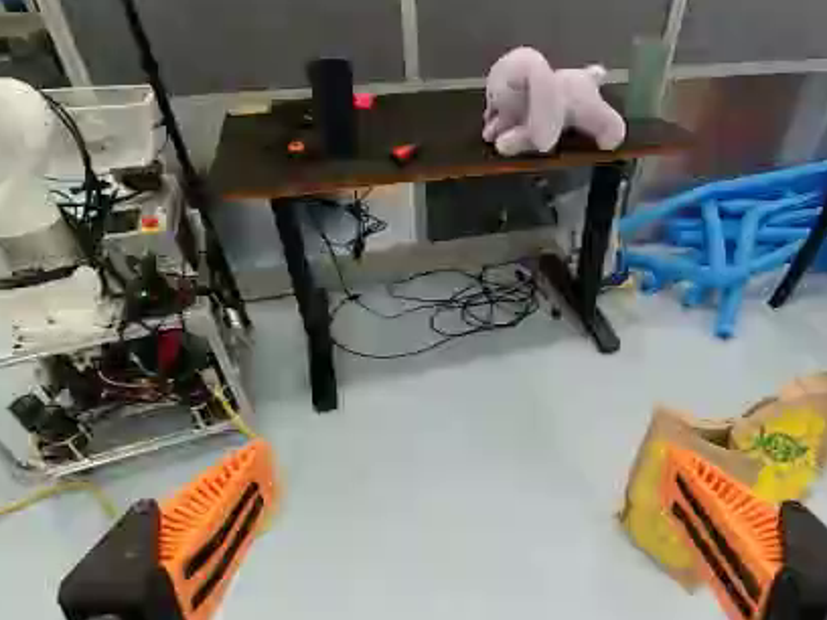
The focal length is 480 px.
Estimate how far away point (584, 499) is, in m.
1.15
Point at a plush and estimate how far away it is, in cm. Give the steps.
Location: (538, 102)
Endpoints: (487, 103), (600, 96)
Size in pixels = sqrt((600 - 487)^2 + (103 - 96)^2) = 113 px
Physical size ≈ 24.7 cm
Depth = focal length * physical size / size in pixels = 480 * 24.7 / 113 = 104.9 cm
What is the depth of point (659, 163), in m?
1.87
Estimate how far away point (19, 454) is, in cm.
119.6
